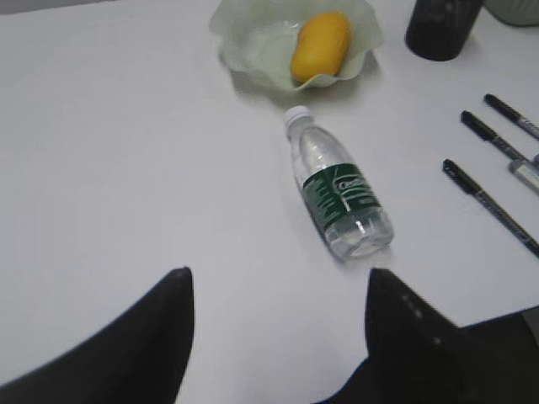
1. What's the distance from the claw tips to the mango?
16.7 in
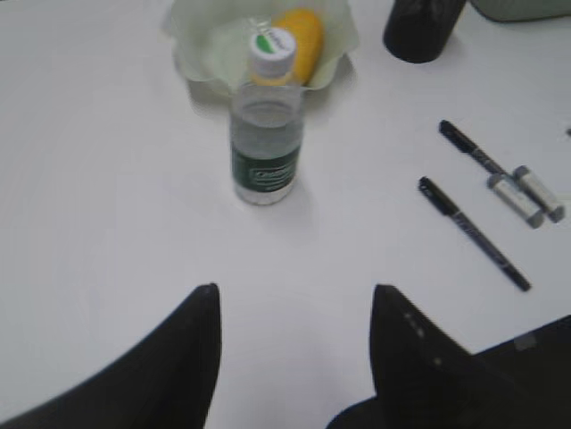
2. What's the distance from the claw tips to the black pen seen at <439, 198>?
13.7 in
